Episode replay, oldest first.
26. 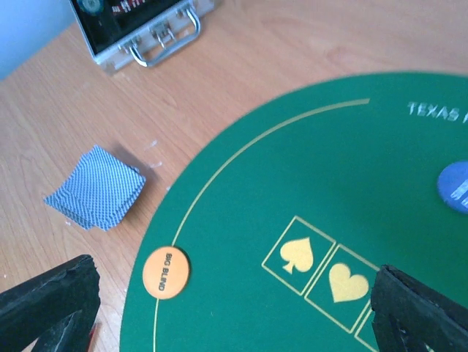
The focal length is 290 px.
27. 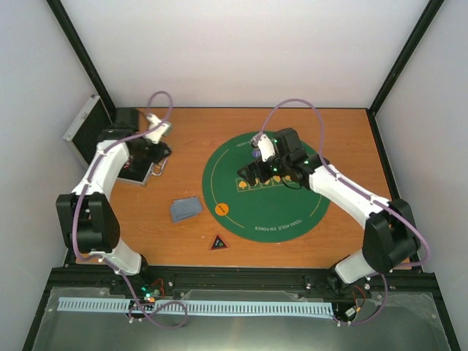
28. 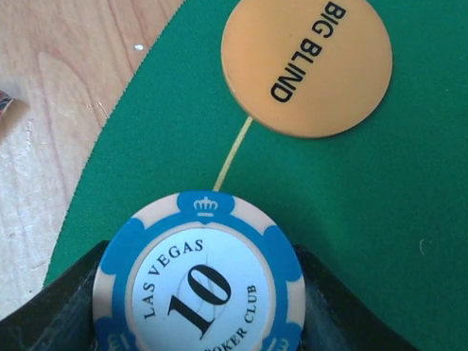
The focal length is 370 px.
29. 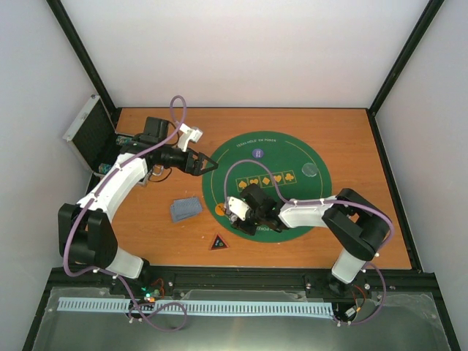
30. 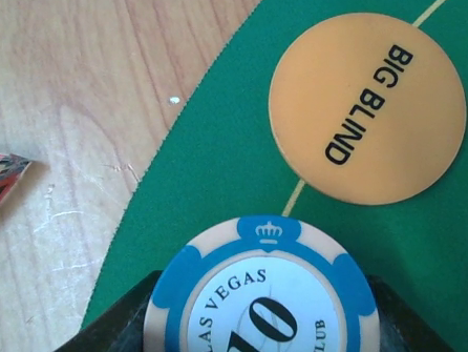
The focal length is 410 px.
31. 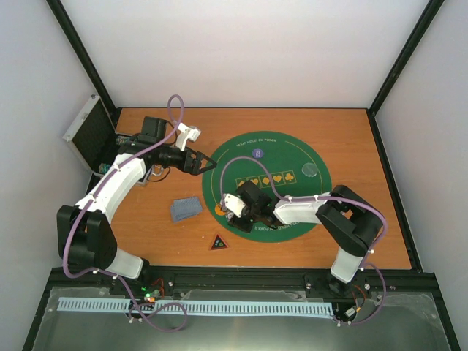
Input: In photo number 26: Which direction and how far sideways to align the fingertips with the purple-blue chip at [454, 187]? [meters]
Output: right by 0.18
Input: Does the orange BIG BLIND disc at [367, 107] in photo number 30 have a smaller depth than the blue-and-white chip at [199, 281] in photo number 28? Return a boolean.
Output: False
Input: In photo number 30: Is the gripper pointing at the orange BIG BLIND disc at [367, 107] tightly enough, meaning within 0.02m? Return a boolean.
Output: False
